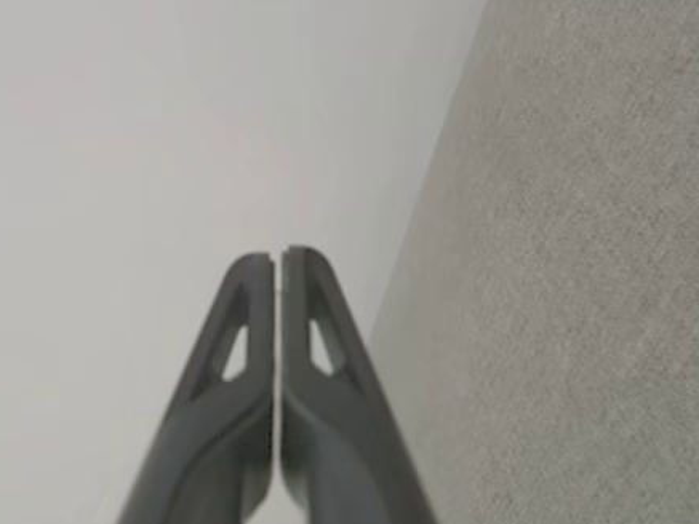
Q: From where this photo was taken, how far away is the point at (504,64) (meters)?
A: 0.353
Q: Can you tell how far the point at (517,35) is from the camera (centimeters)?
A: 34.6
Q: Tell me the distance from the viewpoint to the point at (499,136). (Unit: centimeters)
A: 34.9
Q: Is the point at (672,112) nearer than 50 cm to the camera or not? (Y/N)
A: Y
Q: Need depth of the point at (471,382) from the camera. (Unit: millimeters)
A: 345
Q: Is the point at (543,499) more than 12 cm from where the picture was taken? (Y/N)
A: Y
